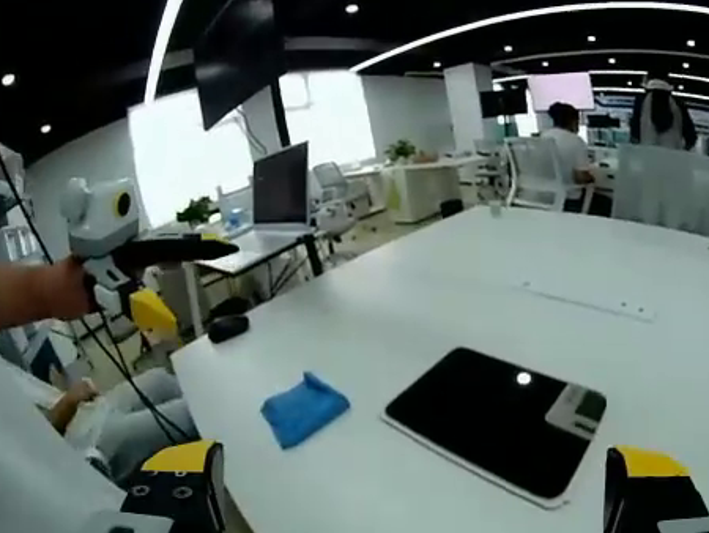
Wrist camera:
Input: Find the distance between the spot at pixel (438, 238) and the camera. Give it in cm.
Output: 95.5 centimeters
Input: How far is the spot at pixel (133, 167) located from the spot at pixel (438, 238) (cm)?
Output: 420.2 centimeters
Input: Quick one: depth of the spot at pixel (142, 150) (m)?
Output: 3.493 meters
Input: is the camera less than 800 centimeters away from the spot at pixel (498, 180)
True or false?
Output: True
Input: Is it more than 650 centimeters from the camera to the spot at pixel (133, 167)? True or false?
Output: False
